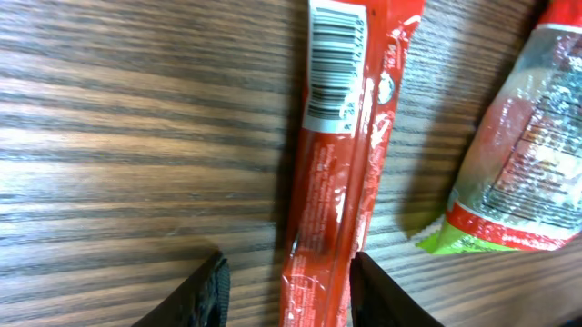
Operator: pointing at the red-and-white packet located at [360, 28]: required horizontal and vertical move
Robot: right: 1 inch, up: 3 inches
Operator: Is the bag located at [514, 208] located on the left relative to the gripper in this image?
Robot: no
Operator: For pointing straight at the bag located at [514, 208], is the needed shift up or down in the camera frame?
Robot: up
